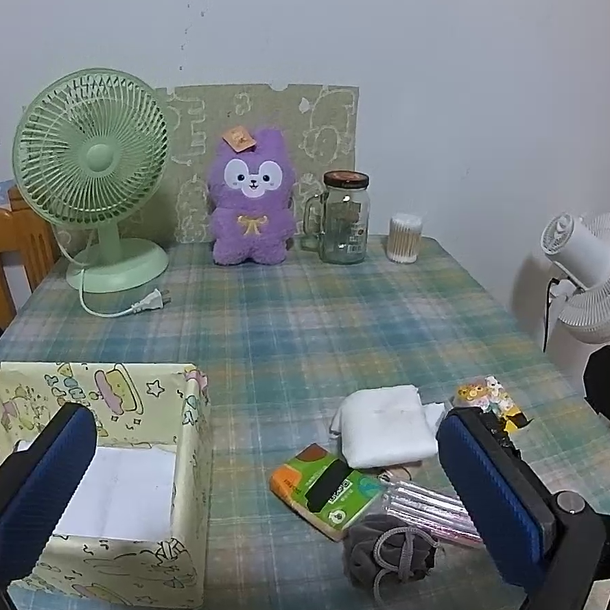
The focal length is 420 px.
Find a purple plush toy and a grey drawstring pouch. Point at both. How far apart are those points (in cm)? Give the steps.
Purple plush toy: pixel (251, 202), depth ~ 65.1 cm
Grey drawstring pouch: pixel (388, 556), depth ~ 22.9 cm
Difference across the image ~ 32.6 cm
Depth difference = 65.1 - 22.9 = 42.2 cm
Distance = sqrt(difference across the image**2 + depth difference**2) = sqrt(32.6**2 + 42.2**2) = 53.3 cm
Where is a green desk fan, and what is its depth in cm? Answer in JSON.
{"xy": [93, 178], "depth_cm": 49.2}
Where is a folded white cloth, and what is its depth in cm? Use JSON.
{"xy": [388, 425], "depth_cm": 32.7}
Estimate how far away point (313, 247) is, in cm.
75.0
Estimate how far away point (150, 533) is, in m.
0.267
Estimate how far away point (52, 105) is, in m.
0.436
